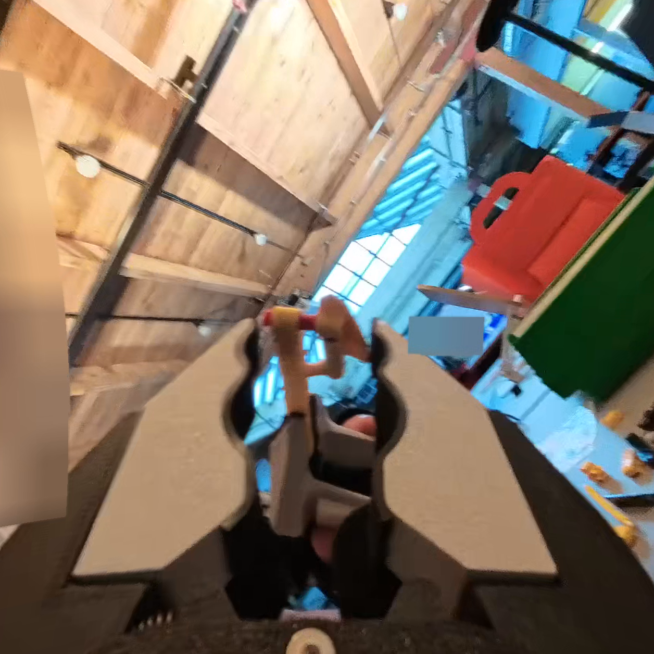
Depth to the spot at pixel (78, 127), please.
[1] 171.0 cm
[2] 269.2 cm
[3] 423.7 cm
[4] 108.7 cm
2
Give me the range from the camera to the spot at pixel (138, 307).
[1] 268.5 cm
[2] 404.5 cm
2
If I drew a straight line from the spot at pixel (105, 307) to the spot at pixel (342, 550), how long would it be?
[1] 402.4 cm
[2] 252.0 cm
1
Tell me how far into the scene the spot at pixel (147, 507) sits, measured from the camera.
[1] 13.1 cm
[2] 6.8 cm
2
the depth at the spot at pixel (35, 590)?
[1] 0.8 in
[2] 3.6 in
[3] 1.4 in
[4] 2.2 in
4
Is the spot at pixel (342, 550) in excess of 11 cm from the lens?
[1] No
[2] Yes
2
